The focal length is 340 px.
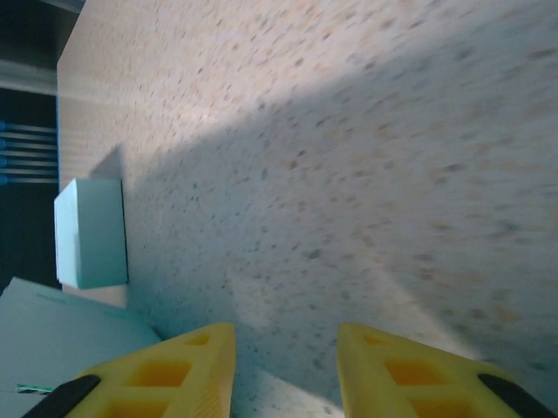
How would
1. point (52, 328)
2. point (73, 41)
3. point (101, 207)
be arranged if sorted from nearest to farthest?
point (52, 328)
point (101, 207)
point (73, 41)

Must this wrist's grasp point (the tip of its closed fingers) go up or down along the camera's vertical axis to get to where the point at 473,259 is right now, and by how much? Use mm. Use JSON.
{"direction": "up", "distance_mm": 22}

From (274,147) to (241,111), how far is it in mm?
33

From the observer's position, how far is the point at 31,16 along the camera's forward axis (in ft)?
1.611

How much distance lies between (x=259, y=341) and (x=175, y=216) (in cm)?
11.4

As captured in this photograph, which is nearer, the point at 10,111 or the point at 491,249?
the point at 491,249

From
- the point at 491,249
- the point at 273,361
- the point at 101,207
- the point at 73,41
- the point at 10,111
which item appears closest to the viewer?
the point at 491,249

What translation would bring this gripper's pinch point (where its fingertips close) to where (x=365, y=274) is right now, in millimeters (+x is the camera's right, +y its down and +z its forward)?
(28, -13, 24)

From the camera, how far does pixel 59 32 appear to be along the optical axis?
1.765ft

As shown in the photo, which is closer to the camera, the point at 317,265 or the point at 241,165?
the point at 317,265

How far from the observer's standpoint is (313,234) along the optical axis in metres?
0.136

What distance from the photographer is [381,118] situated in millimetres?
111

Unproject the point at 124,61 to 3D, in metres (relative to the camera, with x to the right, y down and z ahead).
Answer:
(-0.149, -0.144, 0.323)

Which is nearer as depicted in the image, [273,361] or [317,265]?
[317,265]

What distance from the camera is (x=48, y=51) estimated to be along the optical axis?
0.616 m

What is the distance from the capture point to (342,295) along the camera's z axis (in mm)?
126

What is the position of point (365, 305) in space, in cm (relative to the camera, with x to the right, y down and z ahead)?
(3.0, 3.2, 11.8)

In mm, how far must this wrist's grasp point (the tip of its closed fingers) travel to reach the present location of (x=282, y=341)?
65

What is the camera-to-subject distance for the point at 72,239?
32.2cm

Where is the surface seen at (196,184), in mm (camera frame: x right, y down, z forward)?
(-52, -18, 213)

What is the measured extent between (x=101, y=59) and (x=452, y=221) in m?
0.430

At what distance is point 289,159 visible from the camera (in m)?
0.146

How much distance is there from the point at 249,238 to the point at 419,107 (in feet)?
0.328

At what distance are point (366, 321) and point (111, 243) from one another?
0.281m

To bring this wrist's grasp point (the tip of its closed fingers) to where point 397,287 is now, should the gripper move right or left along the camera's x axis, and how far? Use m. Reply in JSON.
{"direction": "right", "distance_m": 0.036}

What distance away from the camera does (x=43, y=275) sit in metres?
0.742

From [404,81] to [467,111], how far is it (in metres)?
0.022
